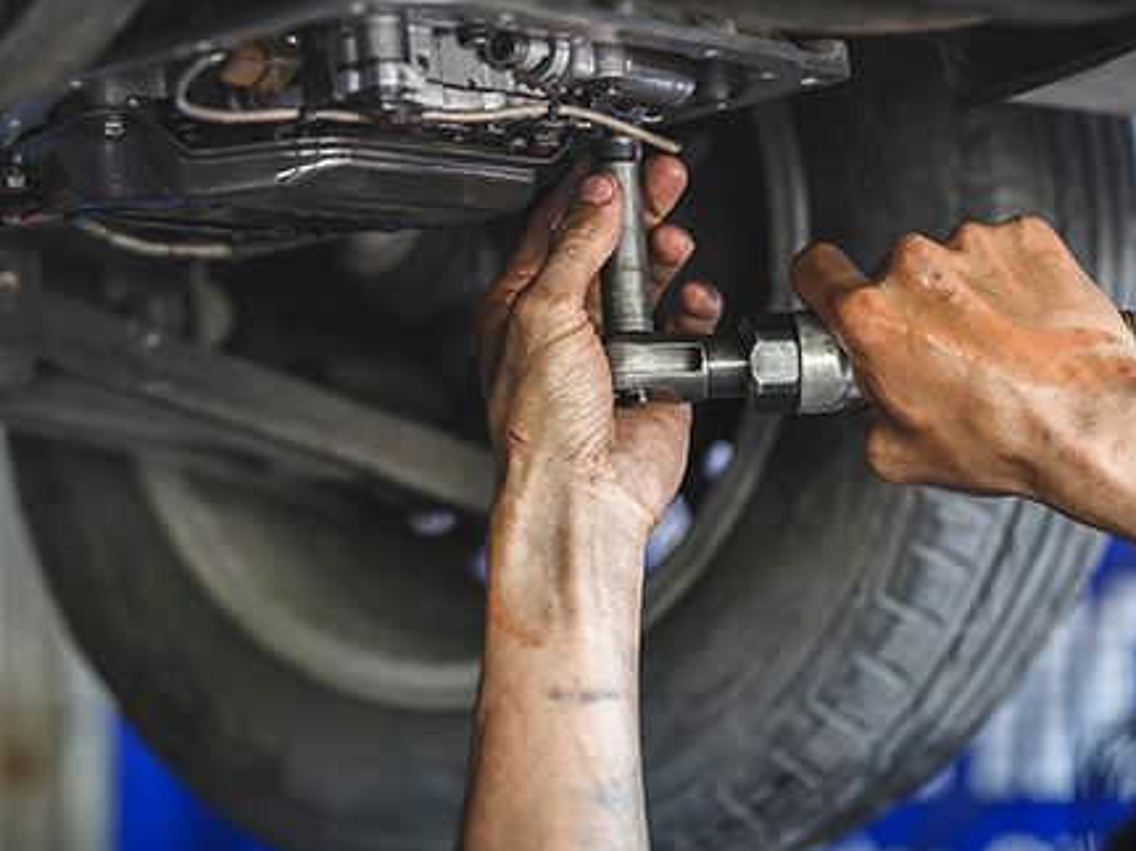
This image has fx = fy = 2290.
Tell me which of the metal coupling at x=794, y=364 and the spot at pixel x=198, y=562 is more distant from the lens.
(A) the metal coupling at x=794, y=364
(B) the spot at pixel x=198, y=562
B
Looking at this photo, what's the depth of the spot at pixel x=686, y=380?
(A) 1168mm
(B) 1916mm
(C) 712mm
A
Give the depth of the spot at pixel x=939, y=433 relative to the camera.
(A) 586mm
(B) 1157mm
B
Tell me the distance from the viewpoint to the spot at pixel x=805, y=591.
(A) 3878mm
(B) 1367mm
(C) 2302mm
B
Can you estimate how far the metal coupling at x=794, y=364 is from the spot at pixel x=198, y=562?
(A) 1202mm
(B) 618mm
B
